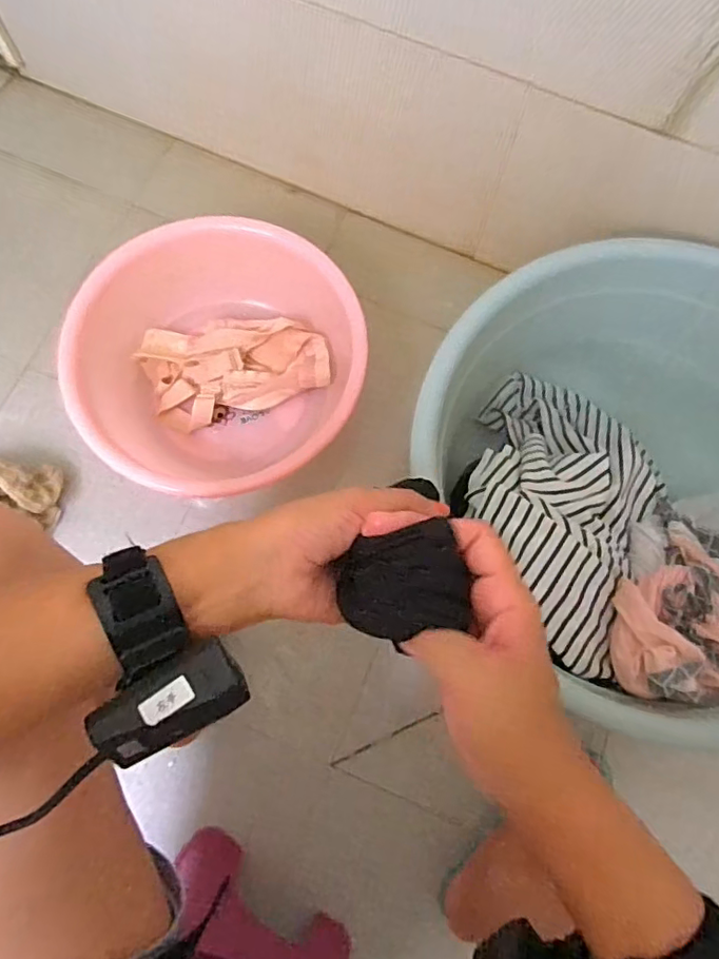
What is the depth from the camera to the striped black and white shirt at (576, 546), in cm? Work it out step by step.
Edge pixels: (623, 425), (556, 665)
True size across the line of sight ≈ 29.2 cm
Apparent size = √((623 − 556)² + (665 − 425)²) = 249 px
Focal length ≈ 600 px
Distance from the camera = focal length × true size ÷ apparent size = 600 × 29.2 ÷ 249 = 70.4 cm
